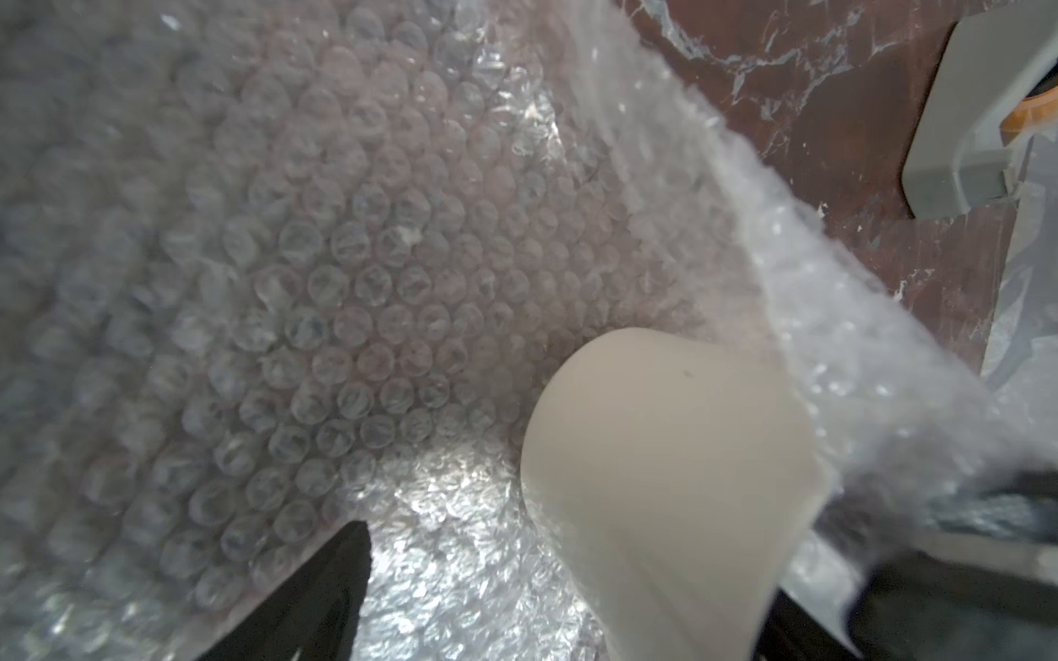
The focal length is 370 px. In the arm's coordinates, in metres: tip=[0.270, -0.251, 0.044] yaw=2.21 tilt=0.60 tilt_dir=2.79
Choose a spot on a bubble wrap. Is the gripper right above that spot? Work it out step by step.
Bubble wrap: pixel (339, 207)
Spot straight below the gripper: (479, 478)
Error right in the image ≈ -0.035 m
Error up in the image ≈ 0.078 m
Image right, in the arm's axes = (cos(yaw), sin(yaw)) = (cos(2.21), sin(2.21)) = (-0.597, 0.803)
Image up, in the arm's axes = (-sin(yaw), cos(yaw)) = (-0.803, -0.597)
Move = error right × image right + error up × image up = -0.035 × (-0.597, 0.803) + 0.078 × (-0.803, -0.597) = (-0.042, -0.075) m
Goal = tip + move = (0.270, -0.251) + (-0.042, -0.075) = (0.228, -0.326) m
Length of the move = √((-0.042)² + (-0.075)²) = 0.086 m
Lined up (within 0.02 m)? 0.086 ≥ 0.02, so no
